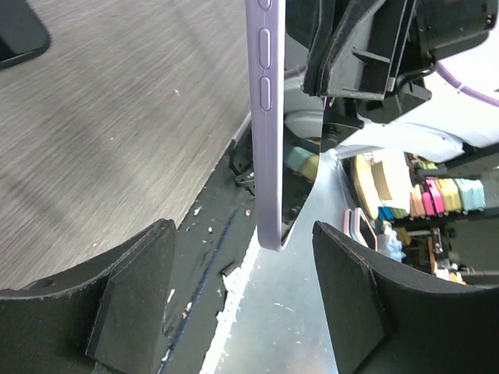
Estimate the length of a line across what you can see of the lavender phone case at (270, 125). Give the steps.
True size ~ 1.1 cm
Opposite edges: (251, 125), (283, 125)
Size in the image = 283 - 251 = 32 px
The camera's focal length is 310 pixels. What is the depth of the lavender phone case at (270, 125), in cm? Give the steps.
Depth = focal length * true size / size in the image = 310 * 1.1 / 32 = 10.7 cm
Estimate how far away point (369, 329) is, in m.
0.082
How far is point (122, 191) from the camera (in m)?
0.269
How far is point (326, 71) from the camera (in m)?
0.141
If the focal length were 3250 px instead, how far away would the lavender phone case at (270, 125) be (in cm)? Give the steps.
Depth = focal length * true size / size in the image = 3250 * 1.1 / 32 = 111.7 cm
